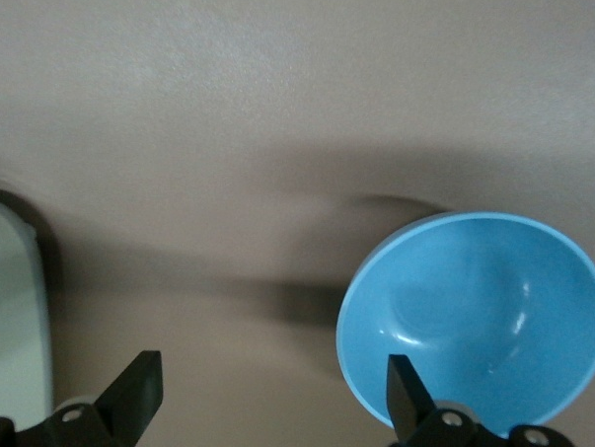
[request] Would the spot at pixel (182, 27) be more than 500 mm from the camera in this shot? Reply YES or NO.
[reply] NO.
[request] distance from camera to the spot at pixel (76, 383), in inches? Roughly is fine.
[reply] 11 in.
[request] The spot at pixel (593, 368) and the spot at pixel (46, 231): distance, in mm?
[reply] 334 mm.
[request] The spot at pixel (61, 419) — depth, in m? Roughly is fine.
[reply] 0.10 m.
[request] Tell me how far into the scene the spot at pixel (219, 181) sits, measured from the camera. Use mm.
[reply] 237 mm.
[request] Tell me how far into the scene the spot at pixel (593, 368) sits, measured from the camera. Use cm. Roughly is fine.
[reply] 20 cm.
